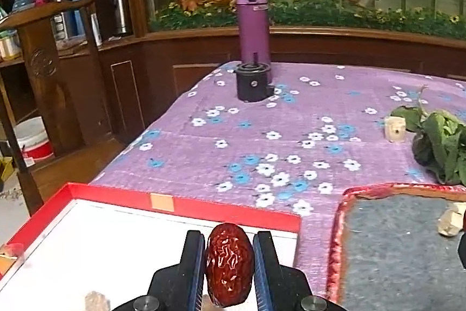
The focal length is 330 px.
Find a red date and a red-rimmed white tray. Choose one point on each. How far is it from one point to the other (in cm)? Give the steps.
Red date: pixel (229, 247), depth ≈ 11.0 cm
Red-rimmed white tray: pixel (94, 238), depth ≈ 31.2 cm
Gap across the image ≈ 14.2 cm
Depth gap = 31.2 − 11.0 = 20.2 cm
Total distance = √(gap across the image² + depth gap²) = √(14.2² + 20.2²) = 24.7 cm
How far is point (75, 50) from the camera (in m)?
1.408
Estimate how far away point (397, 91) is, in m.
0.622
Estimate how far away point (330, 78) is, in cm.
69.8
